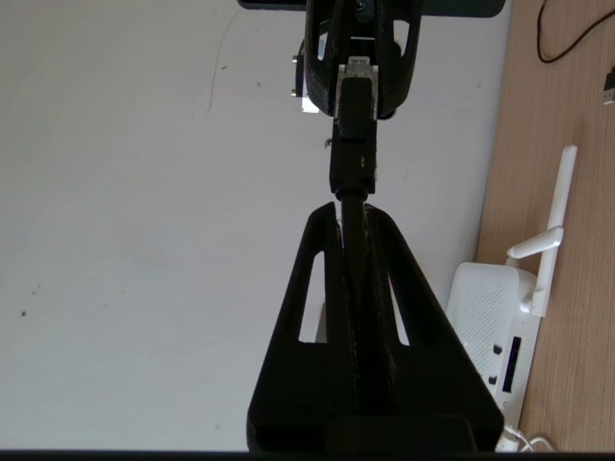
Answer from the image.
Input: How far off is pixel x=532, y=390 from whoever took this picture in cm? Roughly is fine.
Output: 40
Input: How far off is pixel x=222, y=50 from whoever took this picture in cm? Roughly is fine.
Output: 54
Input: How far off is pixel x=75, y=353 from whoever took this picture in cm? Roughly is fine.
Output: 46
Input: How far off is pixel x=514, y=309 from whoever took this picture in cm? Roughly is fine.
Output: 41
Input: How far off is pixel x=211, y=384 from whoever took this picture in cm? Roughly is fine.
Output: 47
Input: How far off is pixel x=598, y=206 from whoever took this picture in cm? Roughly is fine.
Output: 38
